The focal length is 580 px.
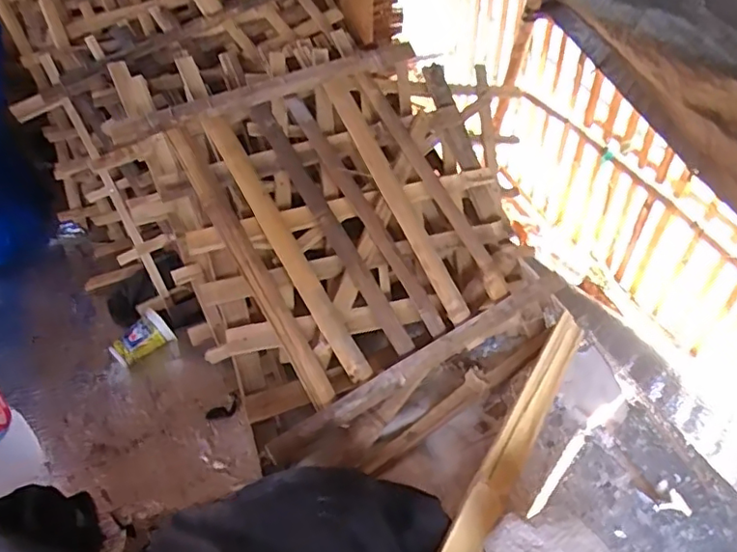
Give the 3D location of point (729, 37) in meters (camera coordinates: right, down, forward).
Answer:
(0.709, -0.469, 1.147)

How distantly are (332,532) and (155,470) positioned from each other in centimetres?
33.1

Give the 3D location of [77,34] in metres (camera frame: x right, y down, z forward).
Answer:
(-0.533, -0.443, 1.070)

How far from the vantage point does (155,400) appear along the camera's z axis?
0.886m

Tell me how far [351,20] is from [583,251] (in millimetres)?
1191

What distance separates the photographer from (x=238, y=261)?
0.855 metres

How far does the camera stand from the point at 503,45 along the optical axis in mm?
2343

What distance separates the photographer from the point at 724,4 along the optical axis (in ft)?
4.078

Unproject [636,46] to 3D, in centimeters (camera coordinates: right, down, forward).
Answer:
(67.1, -57.5, 146.5)

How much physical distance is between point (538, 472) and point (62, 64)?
1039mm

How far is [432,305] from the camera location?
0.917 metres

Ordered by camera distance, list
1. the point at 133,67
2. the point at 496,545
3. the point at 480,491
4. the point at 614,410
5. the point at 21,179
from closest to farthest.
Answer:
the point at 496,545 < the point at 480,491 < the point at 614,410 < the point at 133,67 < the point at 21,179

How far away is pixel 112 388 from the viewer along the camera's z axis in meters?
0.880

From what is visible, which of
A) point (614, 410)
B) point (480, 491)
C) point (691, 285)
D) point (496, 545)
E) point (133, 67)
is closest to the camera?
point (496, 545)

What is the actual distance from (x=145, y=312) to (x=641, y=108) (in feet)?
4.550

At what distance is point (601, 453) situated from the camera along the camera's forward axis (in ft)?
2.745

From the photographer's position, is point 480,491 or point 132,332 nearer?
point 480,491

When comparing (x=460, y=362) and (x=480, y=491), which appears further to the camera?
(x=460, y=362)

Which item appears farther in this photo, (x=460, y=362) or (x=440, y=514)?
(x=460, y=362)

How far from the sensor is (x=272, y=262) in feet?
2.895

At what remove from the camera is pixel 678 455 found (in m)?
0.854

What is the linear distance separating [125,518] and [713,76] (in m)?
1.333

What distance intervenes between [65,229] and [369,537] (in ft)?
2.720
